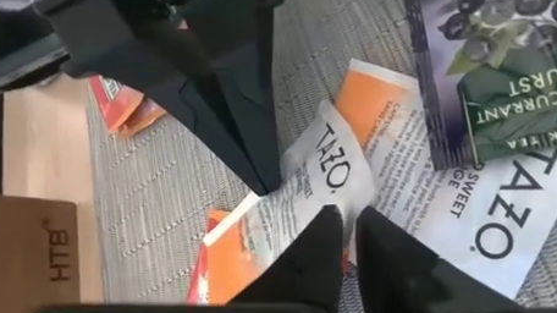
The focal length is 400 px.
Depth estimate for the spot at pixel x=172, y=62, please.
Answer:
12.9 centimetres
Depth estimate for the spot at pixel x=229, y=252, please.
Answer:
15.9 centimetres
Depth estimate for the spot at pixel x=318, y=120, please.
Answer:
15.0 centimetres
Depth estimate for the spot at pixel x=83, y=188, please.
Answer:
25.6 centimetres
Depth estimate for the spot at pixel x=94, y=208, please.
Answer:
24.3 centimetres
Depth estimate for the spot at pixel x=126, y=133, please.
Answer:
23.2 centimetres
